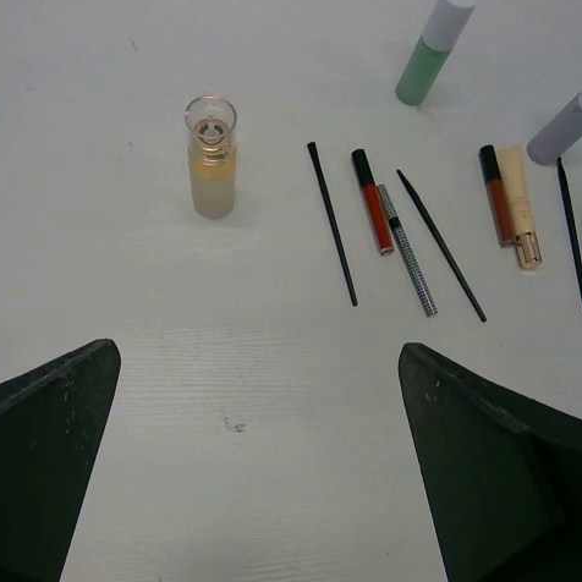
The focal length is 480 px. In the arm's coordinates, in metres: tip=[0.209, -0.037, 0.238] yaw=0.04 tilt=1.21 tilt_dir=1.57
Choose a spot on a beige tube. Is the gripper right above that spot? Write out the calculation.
Beige tube: pixel (510, 157)
Where the gripper would land: (236, 413)
Offset right in the image ≈ 0.256 m
Offset up in the image ≈ 0.244 m
Image right, in the arm's axes = (cos(yaw), sin(yaw)) = (cos(0.04), sin(0.04)) = (0.999, 0.040)
Image up, in the arm's axes = (-sin(yaw), cos(yaw)) = (-0.040, 0.999)
Move = offset right × image right + offset up × image up = 0.256 × (0.999, 0.040) + 0.244 × (-0.040, 0.999) = (0.246, 0.254) m
Goal = tip + move = (0.209, -0.037) + (0.246, 0.254) = (0.455, 0.217) m
Length of the move = √(0.246² + 0.254²) = 0.354 m
Lined up (within 0.02 m)? 0.354 ≥ 0.02, so no
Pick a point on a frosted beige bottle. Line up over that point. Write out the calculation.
Frosted beige bottle: pixel (212, 117)
Where the gripper would land: (236, 413)
Offset right in the image ≈ -0.026 m
Offset up in the image ≈ 0.180 m
Image right, in the arm's axes = (cos(yaw), sin(yaw)) = (cos(0.04), sin(0.04)) = (0.999, 0.040)
Image up, in the arm's axes = (-sin(yaw), cos(yaw)) = (-0.040, 0.999)
Move = offset right × image right + offset up × image up = -0.026 × (0.999, 0.040) + 0.180 × (-0.040, 0.999) = (-0.033, 0.179) m
Goal = tip + move = (0.209, -0.037) + (-0.033, 0.179) = (0.176, 0.142) m
Length of the move = √((-0.033)² + 0.179²) = 0.182 m
Lined up before moving (within 0.02 m)? 0.182 ≥ 0.02, so no
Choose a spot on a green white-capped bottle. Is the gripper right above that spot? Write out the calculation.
Green white-capped bottle: pixel (423, 67)
Where the gripper would land: (236, 413)
Offset right in the image ≈ 0.158 m
Offset up in the image ≈ 0.304 m
Image right, in the arm's axes = (cos(yaw), sin(yaw)) = (cos(0.04), sin(0.04)) = (0.999, 0.040)
Image up, in the arm's axes = (-sin(yaw), cos(yaw)) = (-0.040, 0.999)
Move = offset right × image right + offset up × image up = 0.158 × (0.999, 0.040) + 0.304 × (-0.040, 0.999) = (0.146, 0.310) m
Goal = tip + move = (0.209, -0.037) + (0.146, 0.310) = (0.355, 0.273) m
Length of the move = √(0.146² + 0.310²) = 0.343 m
Lined up (within 0.02 m)? 0.343 ≥ 0.02, so no
